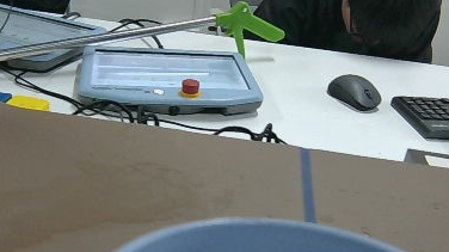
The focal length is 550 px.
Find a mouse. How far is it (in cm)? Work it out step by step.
Position in the image: (356, 92)
Endpoints: (333, 78), (377, 104)
Size in pixels = sqrt((377 - 333)^2 + (104 - 78)^2) = 51 px
Physical size ≈ 9.5 cm
Depth = focal length * physical size / size in pixels = 550 * 9.5 / 51 = 102.5 cm
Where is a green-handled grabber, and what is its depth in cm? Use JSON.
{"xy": [239, 18], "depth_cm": 107.8}
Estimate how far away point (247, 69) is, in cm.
99.3
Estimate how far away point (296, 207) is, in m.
0.50
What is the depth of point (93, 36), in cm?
101.4
